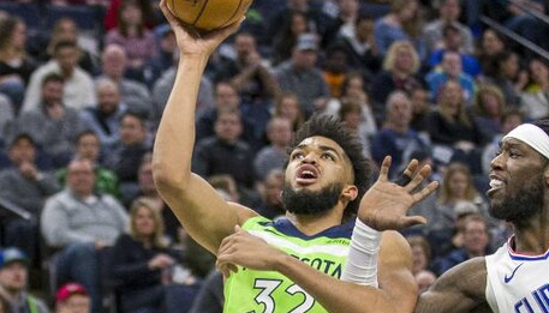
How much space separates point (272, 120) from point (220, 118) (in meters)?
0.59

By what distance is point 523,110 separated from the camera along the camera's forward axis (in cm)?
1467

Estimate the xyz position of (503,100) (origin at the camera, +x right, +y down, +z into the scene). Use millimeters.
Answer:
(2313, -569, 14463)

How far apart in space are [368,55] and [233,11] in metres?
9.32

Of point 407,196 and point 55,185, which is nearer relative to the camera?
point 407,196

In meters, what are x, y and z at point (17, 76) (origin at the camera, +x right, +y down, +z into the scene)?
(-2.18, -0.68, 12.30)

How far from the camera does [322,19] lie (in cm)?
1478

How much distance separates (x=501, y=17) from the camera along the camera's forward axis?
1711 centimetres

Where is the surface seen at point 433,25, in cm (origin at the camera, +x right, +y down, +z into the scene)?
(172, -142, 1563)

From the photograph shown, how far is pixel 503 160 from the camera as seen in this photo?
4.91 metres

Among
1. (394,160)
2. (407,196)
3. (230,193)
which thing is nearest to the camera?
(407,196)

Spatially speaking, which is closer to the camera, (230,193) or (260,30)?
(230,193)

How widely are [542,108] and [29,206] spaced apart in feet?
20.6

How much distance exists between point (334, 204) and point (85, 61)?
304 inches

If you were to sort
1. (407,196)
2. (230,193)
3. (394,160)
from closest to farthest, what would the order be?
(407,196), (230,193), (394,160)

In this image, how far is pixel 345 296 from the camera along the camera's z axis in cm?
459

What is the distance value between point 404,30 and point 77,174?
5.75 meters

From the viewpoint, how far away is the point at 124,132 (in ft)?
37.2

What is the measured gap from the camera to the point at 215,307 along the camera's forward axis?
390 inches

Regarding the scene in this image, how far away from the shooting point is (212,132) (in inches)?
479

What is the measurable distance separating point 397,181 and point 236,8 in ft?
3.48

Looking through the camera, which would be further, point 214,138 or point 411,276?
point 214,138

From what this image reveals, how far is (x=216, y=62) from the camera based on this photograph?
13.2m
